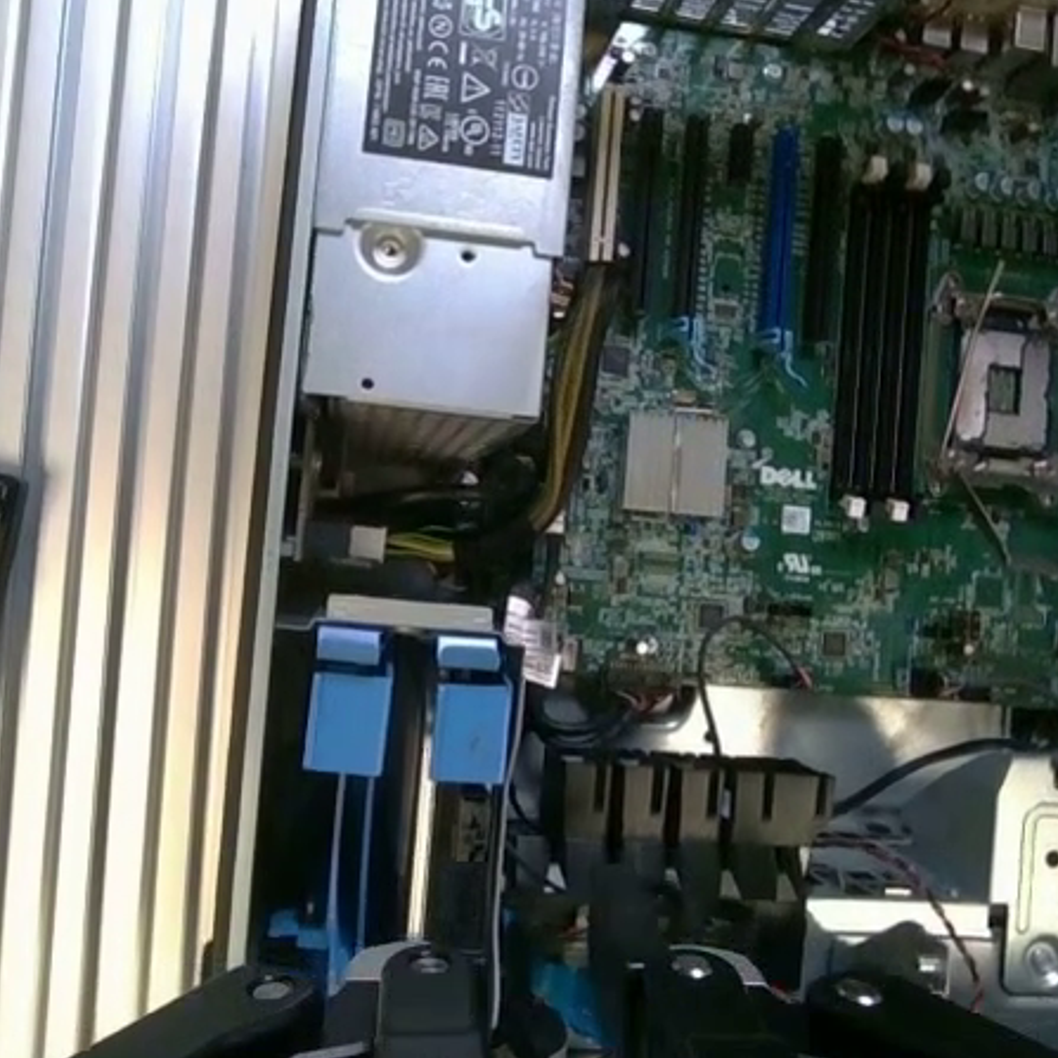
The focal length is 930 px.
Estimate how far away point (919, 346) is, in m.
0.409
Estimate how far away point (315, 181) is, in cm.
23.4
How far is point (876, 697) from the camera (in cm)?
40.8
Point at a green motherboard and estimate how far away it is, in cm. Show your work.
Location: (924, 597)
Edges: (853, 693), (906, 56)
Size in the image = √((906 - 853)² + (693 - 56)²) = 639 px
Real size ≈ 28.4 cm
Depth = focal length · real size / size in the image = 930 · 28.4 / 639 = 41.3 cm
